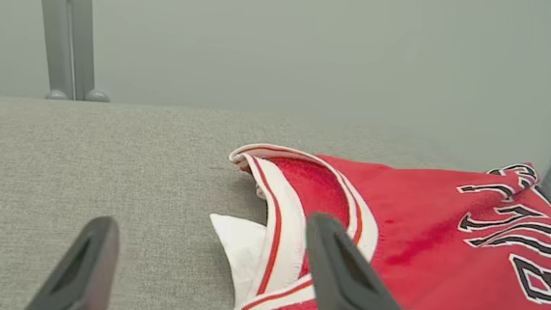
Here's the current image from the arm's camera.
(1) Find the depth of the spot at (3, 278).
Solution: roughly 8.7 in
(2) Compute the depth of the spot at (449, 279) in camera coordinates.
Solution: roughly 9.5 in
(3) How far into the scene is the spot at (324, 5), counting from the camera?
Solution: roughly 31.1 in
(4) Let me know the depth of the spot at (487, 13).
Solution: roughly 33.7 in
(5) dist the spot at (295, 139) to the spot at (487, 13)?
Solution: roughly 22.6 in
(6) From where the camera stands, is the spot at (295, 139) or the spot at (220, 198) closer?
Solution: the spot at (220, 198)
